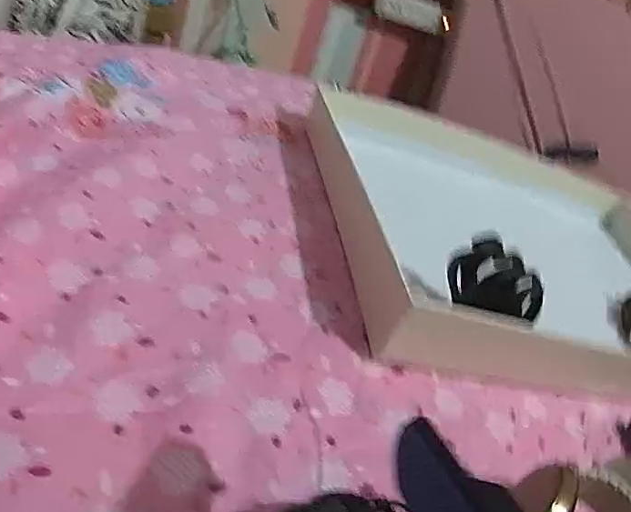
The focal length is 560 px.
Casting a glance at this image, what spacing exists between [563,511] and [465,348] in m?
0.09

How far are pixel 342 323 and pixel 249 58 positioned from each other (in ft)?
3.27

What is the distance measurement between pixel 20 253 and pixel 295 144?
22.5cm

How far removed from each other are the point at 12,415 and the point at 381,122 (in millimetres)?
343

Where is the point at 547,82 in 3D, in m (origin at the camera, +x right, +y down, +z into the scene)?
(0.545, -0.385, 1.167)

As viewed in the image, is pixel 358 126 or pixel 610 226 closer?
pixel 358 126

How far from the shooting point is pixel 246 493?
157 mm

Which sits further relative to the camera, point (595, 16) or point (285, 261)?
point (595, 16)

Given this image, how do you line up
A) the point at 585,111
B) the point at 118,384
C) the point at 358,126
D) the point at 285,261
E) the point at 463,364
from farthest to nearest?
the point at 585,111
the point at 358,126
the point at 285,261
the point at 463,364
the point at 118,384

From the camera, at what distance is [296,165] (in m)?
0.36

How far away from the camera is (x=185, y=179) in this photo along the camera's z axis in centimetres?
29.2

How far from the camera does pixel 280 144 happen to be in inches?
14.78

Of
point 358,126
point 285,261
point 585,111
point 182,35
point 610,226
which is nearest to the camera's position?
point 285,261

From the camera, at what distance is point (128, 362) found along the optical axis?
18.1 centimetres

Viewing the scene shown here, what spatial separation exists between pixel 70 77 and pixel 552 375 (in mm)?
310

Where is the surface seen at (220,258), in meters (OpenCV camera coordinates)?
(-0.042, 0.001, 0.247)

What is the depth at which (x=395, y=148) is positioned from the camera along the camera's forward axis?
432 mm

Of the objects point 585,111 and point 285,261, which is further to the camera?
point 585,111

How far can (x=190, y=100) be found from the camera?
381mm

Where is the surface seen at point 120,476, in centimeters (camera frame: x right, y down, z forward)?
(-5.3, 6.4, 14.5)

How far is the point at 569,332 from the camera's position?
12.29 inches

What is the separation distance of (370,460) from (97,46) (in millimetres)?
392

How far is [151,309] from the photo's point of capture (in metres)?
0.20
